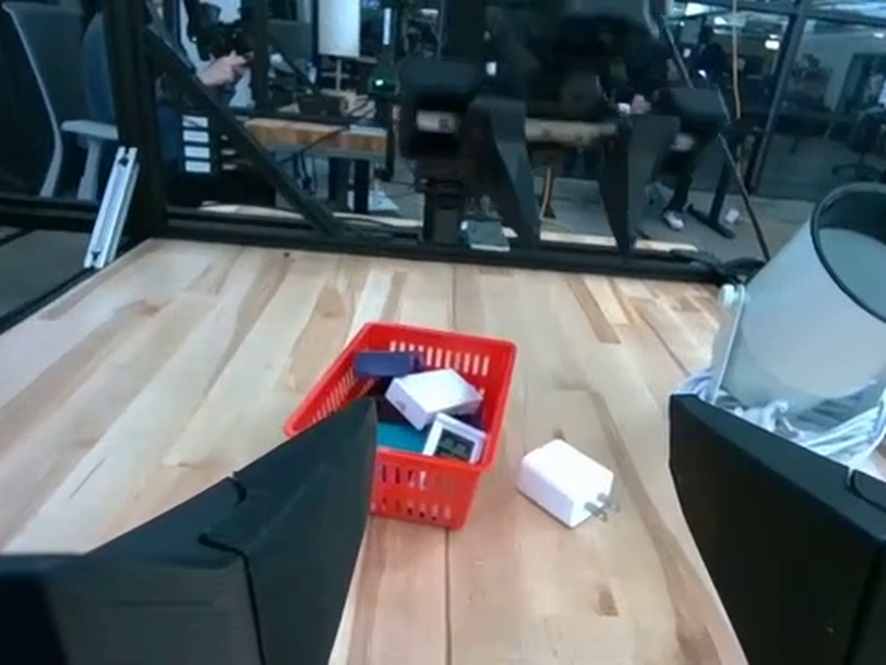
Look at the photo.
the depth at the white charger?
35.1cm.
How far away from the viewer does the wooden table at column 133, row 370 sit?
45.7cm.
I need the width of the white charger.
5.8cm.
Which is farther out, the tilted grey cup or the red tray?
The red tray.
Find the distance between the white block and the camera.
38.8cm.
